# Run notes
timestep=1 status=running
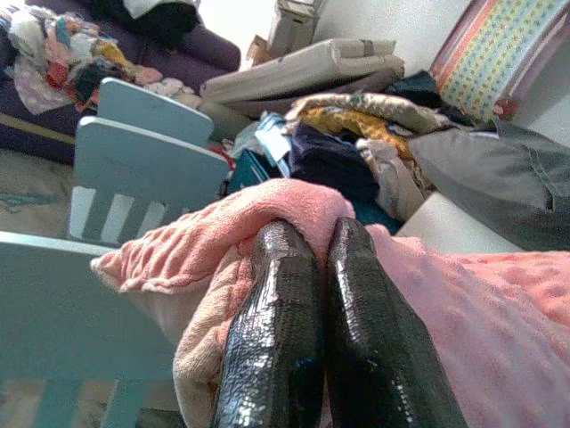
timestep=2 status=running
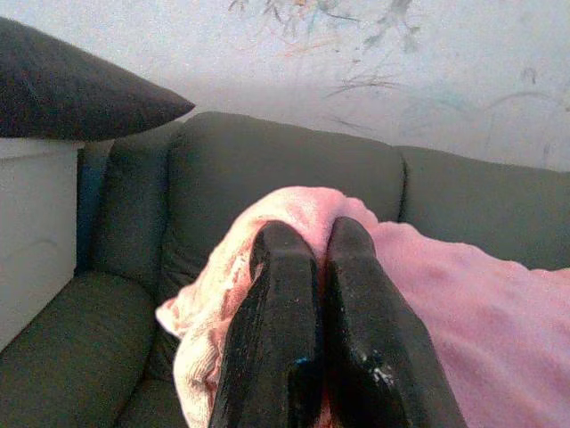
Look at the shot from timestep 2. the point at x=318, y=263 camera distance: 8.6 cm.
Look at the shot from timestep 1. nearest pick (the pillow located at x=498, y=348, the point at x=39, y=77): The pillow located at x=498, y=348.
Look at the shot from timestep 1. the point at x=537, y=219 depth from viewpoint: 45.9 cm.
